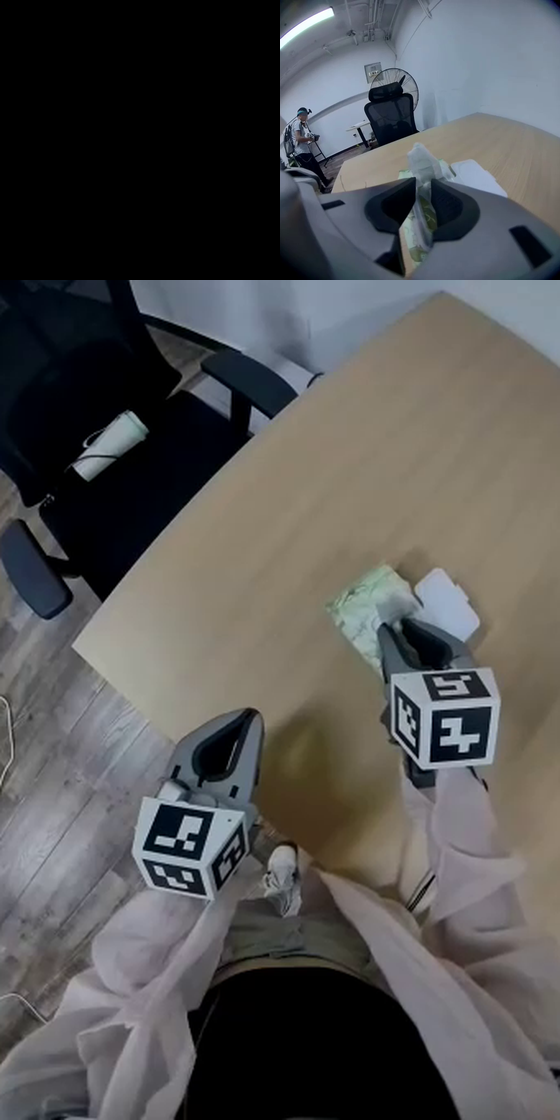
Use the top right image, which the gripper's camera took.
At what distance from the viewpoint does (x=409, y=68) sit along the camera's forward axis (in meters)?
1.403

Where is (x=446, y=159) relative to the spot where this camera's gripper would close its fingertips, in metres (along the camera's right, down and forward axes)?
(0.076, 0.006, 0.122)

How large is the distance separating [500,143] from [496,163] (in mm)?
110

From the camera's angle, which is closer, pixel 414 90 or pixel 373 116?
pixel 373 116

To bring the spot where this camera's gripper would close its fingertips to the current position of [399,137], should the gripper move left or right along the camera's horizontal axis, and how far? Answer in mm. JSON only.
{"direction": "left", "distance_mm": 227}

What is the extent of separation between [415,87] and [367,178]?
3.702 feet

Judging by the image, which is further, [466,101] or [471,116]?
[466,101]

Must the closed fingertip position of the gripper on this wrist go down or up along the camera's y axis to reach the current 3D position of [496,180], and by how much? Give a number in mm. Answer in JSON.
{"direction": "down", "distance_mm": 39}

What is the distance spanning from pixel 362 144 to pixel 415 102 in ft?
7.755

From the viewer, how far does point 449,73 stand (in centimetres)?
70.7

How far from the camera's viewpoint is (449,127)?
0.428m

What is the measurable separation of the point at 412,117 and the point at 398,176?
0.759m

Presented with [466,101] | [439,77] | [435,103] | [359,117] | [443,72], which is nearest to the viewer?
[466,101]

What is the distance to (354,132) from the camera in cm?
219.6

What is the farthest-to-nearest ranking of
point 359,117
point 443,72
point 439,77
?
point 359,117 > point 439,77 > point 443,72

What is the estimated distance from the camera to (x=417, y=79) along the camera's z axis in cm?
130.3

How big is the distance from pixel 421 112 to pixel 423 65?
33.82 inches

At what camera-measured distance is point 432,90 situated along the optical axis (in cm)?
107.4

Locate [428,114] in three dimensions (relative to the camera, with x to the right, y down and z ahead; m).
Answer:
(0.149, -0.468, 1.439)

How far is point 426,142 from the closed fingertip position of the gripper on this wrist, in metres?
0.236

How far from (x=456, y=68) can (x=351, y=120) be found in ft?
8.930

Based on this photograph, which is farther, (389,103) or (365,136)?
(365,136)

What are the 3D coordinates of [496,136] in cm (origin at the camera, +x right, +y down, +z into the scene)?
(31.3, -1.5, 26.2)

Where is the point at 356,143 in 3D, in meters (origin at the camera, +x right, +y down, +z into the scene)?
(-2.063, 0.132, 2.334)

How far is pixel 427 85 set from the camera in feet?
3.750

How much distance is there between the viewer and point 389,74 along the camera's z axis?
942mm

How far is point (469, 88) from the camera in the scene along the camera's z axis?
23.79 inches
